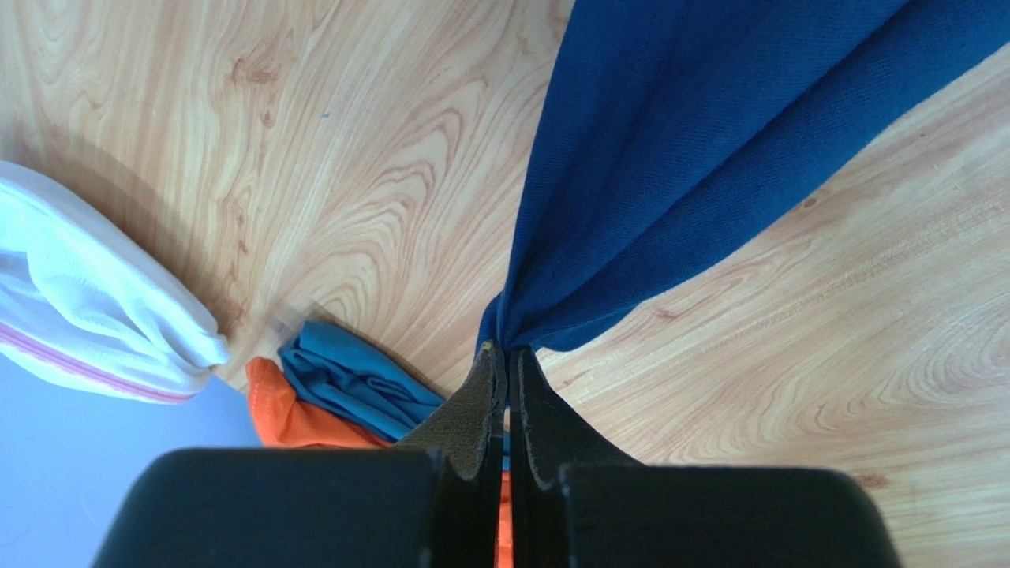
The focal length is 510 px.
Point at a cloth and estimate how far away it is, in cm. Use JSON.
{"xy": [106, 328], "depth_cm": 30.6}
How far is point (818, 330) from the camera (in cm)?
21.1
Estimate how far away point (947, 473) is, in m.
0.24
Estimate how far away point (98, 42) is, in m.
0.24
